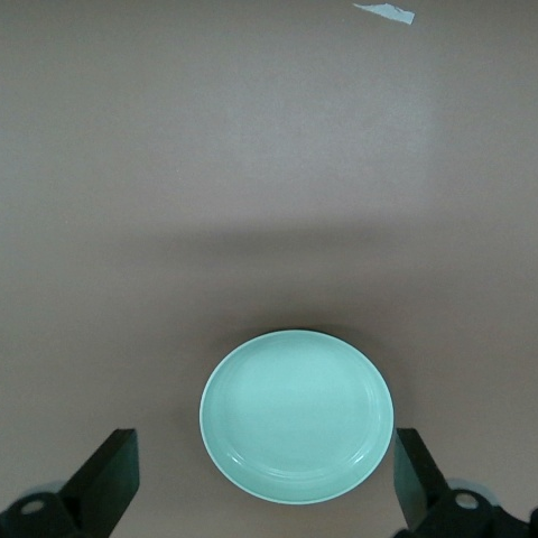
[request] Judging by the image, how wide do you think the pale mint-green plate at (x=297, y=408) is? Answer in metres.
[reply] about 0.197 metres
